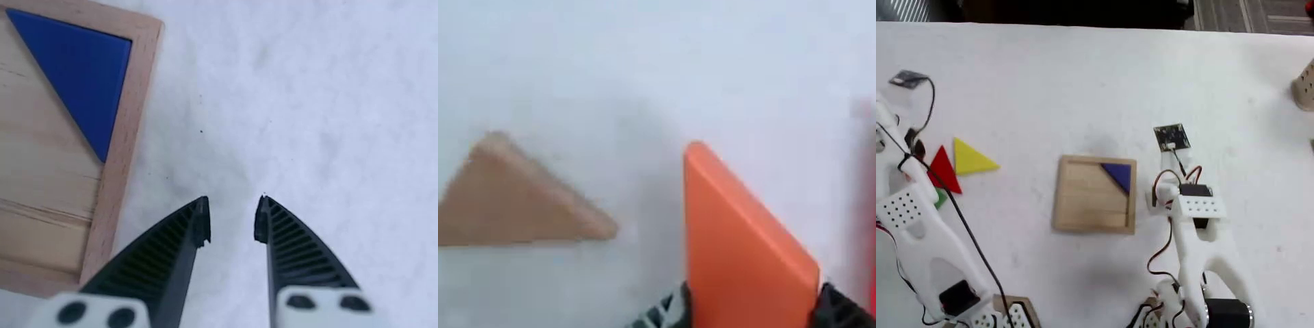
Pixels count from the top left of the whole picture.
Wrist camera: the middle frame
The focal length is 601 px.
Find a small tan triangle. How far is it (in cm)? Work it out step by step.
Position in the image: (506, 204)
Edge pixels: (514, 142), (514, 245)
Apparent span = 245 - 142 = 103 px
Physical span ≈ 2.4 cm
Distance = focal length × physical span / apparent span = 601 × 2.4 / 103 = 14.0 cm
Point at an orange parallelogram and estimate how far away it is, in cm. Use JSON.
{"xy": [745, 282], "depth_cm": 12.8}
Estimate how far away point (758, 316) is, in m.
0.131
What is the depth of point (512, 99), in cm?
13.7
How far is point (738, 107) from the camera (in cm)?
13.4
